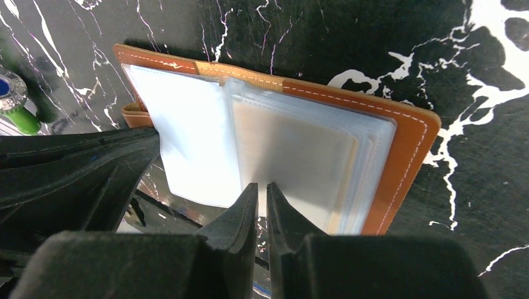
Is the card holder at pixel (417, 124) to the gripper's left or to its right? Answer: right
